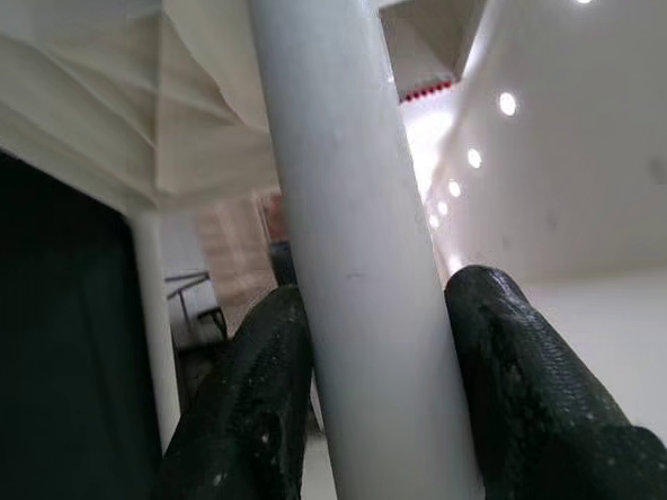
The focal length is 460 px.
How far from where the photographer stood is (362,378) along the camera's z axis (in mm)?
79

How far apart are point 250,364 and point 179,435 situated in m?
0.014

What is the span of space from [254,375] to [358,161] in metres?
0.041

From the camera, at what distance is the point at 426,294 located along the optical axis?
8.2cm

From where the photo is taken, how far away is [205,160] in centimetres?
47.9

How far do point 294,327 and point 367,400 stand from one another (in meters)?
0.018

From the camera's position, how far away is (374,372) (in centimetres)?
7.8

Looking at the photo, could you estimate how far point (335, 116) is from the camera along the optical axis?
83mm

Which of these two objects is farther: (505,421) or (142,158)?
(142,158)

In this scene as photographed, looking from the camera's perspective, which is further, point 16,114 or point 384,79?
point 16,114

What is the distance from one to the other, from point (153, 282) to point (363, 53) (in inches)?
24.43

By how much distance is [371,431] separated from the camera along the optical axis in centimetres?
7.8

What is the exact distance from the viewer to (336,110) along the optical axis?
0.083m

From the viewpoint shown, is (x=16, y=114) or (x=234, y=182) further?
(x=234, y=182)

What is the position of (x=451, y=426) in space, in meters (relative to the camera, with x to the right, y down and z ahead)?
(0.020, 0.030, 0.077)

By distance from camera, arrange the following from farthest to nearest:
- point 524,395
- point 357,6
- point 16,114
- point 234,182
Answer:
point 234,182
point 16,114
point 357,6
point 524,395

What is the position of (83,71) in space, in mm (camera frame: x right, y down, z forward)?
(-176, -126, 322)

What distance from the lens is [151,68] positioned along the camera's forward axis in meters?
0.330

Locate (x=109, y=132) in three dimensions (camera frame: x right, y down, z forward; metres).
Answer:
(-0.195, -0.103, 0.399)

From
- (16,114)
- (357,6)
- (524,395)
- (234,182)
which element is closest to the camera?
(524,395)

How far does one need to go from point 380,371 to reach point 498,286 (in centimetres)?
2.5

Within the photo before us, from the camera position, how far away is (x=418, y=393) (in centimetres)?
7.7
